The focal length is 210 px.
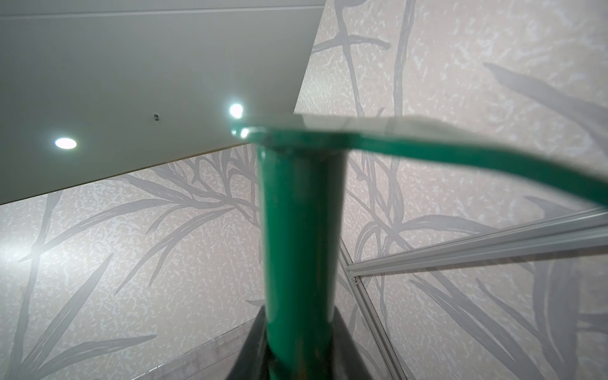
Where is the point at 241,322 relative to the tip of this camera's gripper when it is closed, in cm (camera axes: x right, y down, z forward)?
(-16.1, 30.0, 51.6)

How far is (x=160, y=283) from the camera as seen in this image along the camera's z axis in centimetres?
60.1

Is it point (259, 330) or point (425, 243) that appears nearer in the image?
point (259, 330)

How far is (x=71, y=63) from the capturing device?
1.090 metres

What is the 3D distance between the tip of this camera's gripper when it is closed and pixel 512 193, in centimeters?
35.8

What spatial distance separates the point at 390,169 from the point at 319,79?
0.312 metres

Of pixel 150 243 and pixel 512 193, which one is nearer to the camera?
pixel 512 193

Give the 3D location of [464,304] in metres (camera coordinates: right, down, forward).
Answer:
(0.315, 0.198, 0.401)

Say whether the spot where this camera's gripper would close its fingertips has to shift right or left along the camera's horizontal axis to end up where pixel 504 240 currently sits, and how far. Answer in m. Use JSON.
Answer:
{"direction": "right", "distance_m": 0.271}

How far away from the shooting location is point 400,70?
38.5cm

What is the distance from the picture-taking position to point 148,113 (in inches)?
57.71

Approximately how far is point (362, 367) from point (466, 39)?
39.2 cm

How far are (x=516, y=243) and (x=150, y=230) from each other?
810mm

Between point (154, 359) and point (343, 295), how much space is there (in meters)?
0.541

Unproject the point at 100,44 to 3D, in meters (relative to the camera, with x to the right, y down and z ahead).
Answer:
(-0.995, -0.696, 1.081)

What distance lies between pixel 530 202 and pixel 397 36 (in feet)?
1.010

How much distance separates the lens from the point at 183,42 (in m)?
1.228

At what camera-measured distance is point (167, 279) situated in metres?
0.607

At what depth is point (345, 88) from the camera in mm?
518

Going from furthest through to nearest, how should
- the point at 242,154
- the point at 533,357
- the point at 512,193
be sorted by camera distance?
1. the point at 242,154
2. the point at 533,357
3. the point at 512,193

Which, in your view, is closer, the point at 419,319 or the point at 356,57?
the point at 356,57

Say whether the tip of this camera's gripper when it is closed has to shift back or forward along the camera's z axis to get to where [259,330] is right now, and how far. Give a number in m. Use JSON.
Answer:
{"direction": "back", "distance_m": 0.019}

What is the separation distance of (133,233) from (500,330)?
872 mm

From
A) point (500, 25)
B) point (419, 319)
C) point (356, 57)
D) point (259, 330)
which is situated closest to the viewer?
point (259, 330)

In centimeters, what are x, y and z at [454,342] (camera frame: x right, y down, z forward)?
(32.8, 29.2, 44.2)

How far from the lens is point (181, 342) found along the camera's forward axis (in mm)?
566

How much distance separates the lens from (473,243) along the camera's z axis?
12.37 inches
